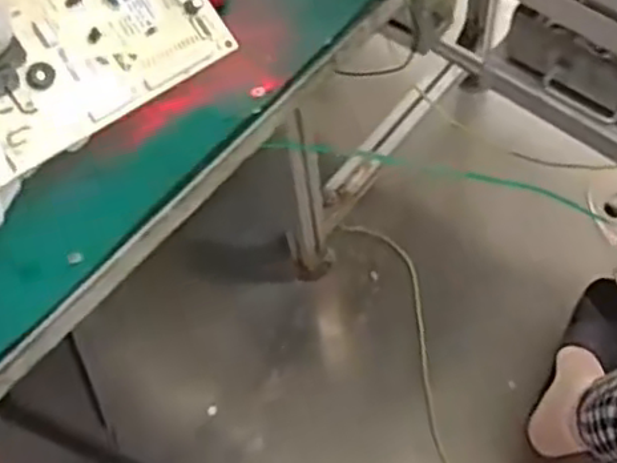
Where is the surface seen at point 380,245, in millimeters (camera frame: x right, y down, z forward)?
(111, 19, 1183)

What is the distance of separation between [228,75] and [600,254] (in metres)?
0.917

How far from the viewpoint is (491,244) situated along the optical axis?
128.0 centimetres

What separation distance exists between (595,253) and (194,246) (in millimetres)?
667

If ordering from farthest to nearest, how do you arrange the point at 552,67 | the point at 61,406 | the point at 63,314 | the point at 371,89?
the point at 371,89 > the point at 61,406 > the point at 552,67 > the point at 63,314

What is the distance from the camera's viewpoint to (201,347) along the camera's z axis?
1843 millimetres

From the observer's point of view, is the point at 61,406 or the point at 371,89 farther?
the point at 371,89

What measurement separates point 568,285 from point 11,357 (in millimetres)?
1009

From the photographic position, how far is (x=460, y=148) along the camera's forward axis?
4.070 feet

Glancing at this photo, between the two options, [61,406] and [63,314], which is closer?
[63,314]

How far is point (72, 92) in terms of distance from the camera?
37.8 cm

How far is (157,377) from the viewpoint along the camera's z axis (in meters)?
1.512

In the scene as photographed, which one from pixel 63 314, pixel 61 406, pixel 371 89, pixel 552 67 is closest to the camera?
pixel 63 314

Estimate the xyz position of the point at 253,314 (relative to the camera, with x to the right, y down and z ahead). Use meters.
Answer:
(-0.114, 0.180, 1.859)

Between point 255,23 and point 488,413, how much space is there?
2.593ft

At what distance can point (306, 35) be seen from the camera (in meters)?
0.457

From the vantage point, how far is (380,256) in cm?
118.6

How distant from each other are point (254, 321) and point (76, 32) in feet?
4.916

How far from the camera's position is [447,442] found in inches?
43.17

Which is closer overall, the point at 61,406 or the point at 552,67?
the point at 552,67

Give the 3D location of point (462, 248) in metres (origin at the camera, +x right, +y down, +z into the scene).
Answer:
(0.255, 0.027, 1.293)

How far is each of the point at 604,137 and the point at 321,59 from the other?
0.236m

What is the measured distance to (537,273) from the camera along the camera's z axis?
125.8 centimetres
